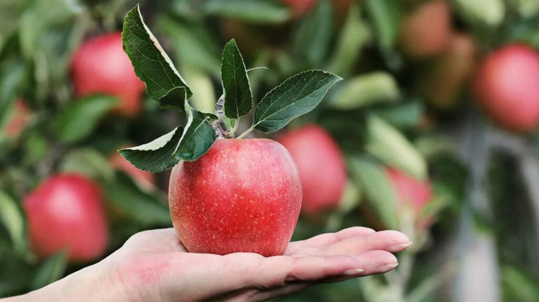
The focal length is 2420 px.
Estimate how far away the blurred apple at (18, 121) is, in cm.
181.3
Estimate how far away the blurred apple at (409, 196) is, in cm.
185.2
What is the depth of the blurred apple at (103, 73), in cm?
177.7
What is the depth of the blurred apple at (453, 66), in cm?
189.8
